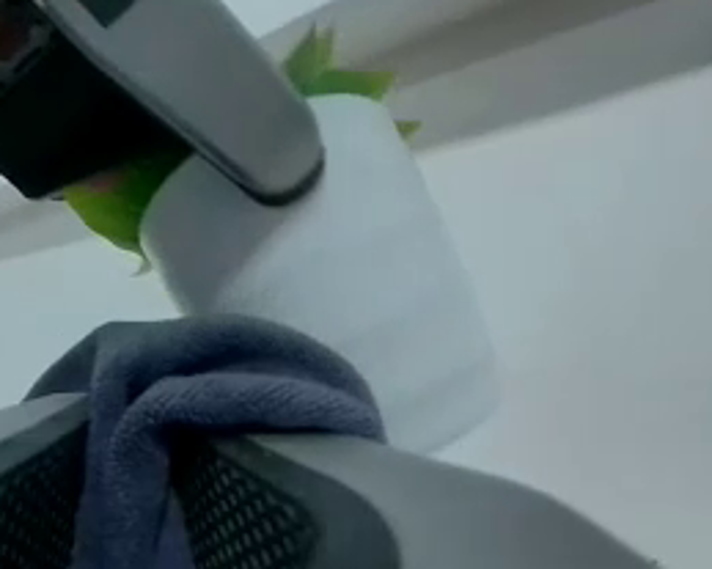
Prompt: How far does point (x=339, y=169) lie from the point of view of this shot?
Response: 12.7 centimetres

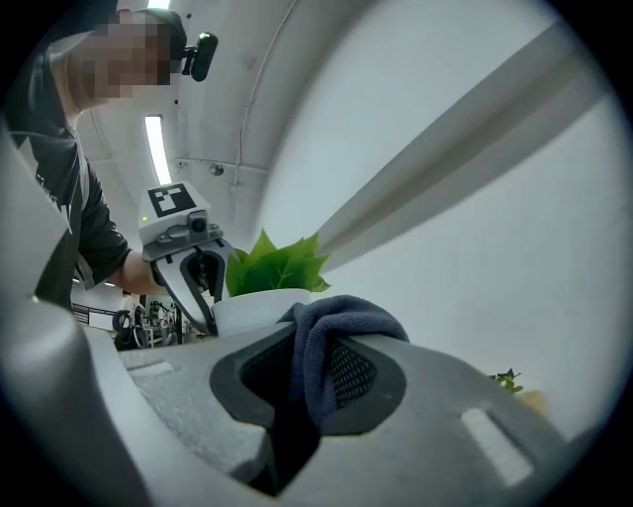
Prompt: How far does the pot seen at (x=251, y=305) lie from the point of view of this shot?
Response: 9.6 centimetres

